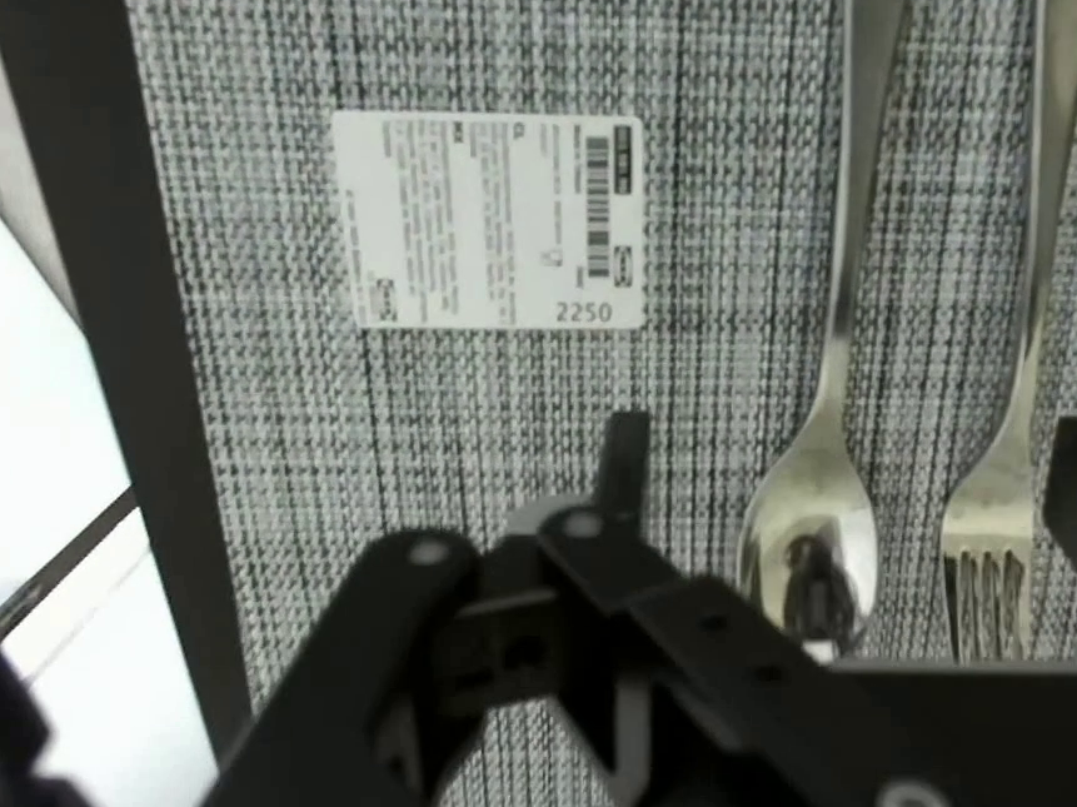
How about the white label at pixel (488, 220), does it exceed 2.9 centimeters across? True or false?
true
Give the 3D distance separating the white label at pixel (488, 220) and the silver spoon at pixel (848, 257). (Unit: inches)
3.0 inches
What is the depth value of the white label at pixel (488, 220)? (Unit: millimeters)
188 millimeters
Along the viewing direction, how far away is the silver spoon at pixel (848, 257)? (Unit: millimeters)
194 millimeters
